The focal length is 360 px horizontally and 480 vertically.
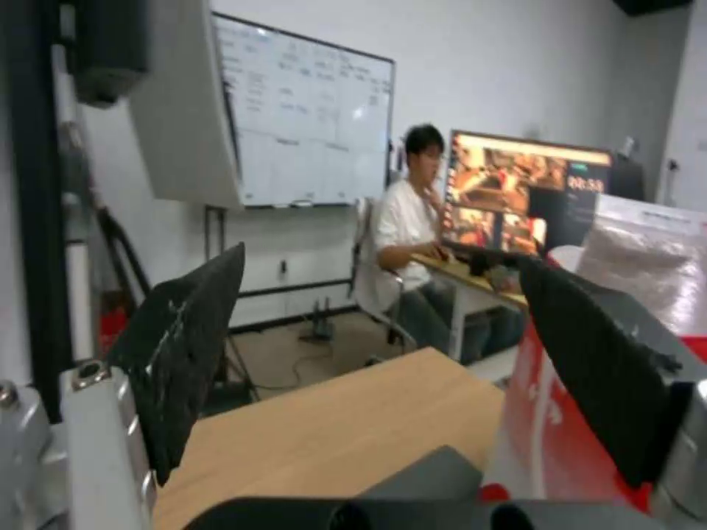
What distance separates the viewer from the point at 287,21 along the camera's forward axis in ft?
9.092

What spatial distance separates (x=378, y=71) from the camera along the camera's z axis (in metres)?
3.164

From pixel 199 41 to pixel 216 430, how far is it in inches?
44.36

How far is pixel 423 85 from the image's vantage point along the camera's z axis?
3.582m

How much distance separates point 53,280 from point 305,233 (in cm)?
264.6

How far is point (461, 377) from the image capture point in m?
0.819

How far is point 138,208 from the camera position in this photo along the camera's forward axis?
253.1cm

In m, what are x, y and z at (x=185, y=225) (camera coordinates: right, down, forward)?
(-1.275, -0.237, 2.731)

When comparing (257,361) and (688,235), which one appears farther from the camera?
(257,361)

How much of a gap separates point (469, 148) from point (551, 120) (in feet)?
13.522

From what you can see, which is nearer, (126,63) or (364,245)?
(126,63)

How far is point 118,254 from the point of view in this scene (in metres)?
2.369

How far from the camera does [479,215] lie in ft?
4.860

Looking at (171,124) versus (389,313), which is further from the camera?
(389,313)

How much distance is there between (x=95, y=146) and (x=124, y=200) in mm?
310

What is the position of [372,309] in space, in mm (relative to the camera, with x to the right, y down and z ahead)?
(121, 200, 2246)

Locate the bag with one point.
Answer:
(545, 411)

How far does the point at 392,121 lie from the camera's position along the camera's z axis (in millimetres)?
3455
